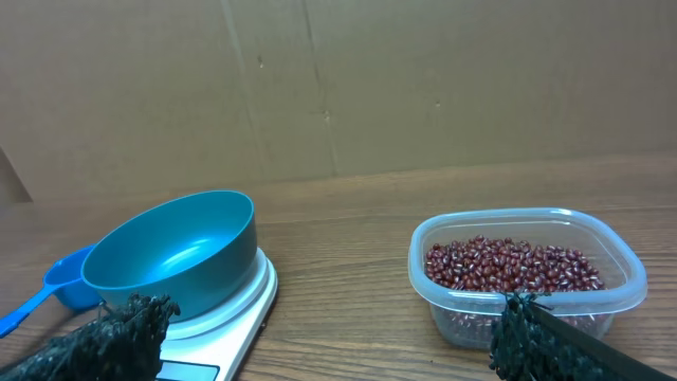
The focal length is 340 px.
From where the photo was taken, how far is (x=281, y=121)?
630 mm

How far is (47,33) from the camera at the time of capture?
0.646 metres

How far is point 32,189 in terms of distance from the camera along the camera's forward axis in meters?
0.835

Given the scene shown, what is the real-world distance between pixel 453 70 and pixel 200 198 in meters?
0.420

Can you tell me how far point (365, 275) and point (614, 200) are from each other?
327 millimetres

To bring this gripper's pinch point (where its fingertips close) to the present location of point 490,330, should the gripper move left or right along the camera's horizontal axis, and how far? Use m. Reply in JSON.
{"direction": "right", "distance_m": 0.113}

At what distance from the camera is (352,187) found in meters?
0.594

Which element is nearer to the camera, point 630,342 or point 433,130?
point 630,342

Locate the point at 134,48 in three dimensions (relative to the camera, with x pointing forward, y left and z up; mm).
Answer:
(624, 368, 258)

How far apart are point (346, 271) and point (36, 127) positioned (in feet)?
2.596

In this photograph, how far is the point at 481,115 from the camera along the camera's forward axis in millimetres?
559

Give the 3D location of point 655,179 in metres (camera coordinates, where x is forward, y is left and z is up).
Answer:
(0.448, -0.421, 0.012)

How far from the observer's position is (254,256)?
35.7 cm

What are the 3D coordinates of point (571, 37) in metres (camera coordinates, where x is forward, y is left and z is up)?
(0.490, -0.340, 0.218)

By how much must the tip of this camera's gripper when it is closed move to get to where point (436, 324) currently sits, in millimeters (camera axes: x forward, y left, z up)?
(184, -82, -76)

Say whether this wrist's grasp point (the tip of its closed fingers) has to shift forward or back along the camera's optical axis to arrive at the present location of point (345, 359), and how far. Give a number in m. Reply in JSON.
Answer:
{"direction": "forward", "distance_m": 0.198}

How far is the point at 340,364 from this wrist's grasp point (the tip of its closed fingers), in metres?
0.226

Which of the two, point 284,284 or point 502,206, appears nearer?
point 284,284

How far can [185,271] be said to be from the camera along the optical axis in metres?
0.280

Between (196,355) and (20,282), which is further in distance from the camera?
(20,282)

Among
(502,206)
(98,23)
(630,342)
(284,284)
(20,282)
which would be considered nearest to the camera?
(630,342)

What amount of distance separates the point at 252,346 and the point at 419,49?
1.553 feet

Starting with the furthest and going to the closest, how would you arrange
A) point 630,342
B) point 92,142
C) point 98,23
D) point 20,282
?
point 92,142 → point 98,23 → point 20,282 → point 630,342

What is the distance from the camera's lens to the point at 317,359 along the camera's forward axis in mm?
298

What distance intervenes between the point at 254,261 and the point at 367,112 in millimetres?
337

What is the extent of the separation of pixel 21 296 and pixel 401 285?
20.60 inches

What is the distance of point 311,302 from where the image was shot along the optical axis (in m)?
0.363
